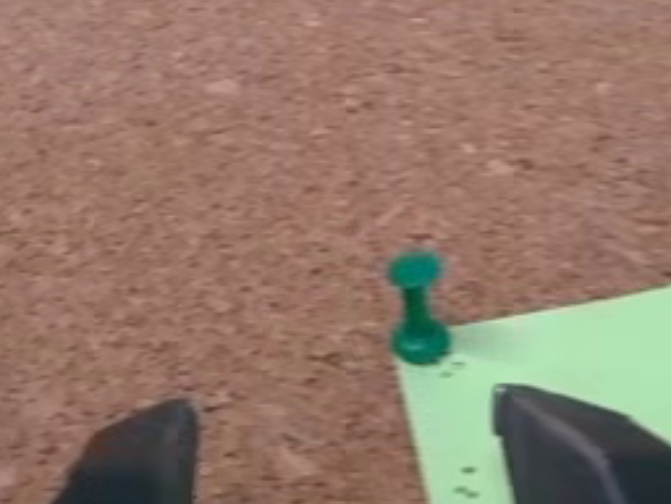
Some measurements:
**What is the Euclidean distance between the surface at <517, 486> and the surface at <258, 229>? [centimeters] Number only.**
7.4

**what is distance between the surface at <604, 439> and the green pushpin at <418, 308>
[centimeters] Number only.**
4.9

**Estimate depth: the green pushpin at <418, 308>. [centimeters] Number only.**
12.9

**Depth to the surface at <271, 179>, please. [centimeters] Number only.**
16.3

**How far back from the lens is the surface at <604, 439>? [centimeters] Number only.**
8.2

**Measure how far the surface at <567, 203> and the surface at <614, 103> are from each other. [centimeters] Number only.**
2.6

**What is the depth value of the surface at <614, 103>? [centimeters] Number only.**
17.1

